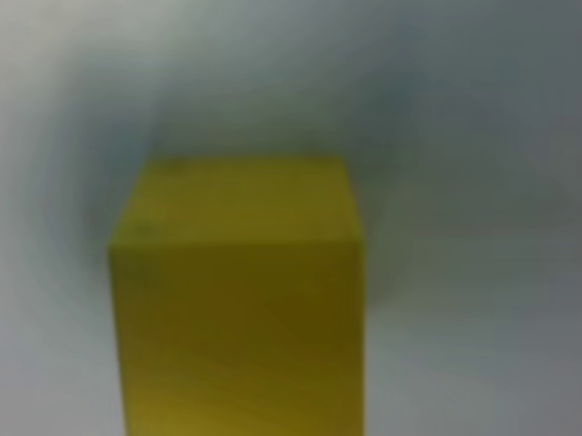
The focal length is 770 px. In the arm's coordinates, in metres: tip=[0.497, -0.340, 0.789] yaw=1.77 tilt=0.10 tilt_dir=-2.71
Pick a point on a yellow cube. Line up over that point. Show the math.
Yellow cube: pixel (241, 300)
Going straight down, the gripper lands at: (274, 373)
Error right in the image ≈ -0.004 m
Error up in the image ≈ 0.013 m
Image right, in the arm's axes = (cos(yaw), sin(yaw)) = (cos(1.77), sin(1.77)) = (-0.198, 0.980)
Image up, in the arm's axes = (-sin(yaw), cos(yaw)) = (-0.980, -0.198)
Move = error right × image right + error up × image up = -0.004 × (-0.198, 0.980) + 0.013 × (-0.980, -0.198) = (-0.012, -0.006) m
Target = tip + move = (0.497, -0.340) + (-0.012, -0.006) = (0.485, -0.346) m
Distance to move = √((-0.012)² + (-0.006)²) = 0.013 m
Lined up before moving (within 0.02 m)? 0.013 < 0.02, so yes
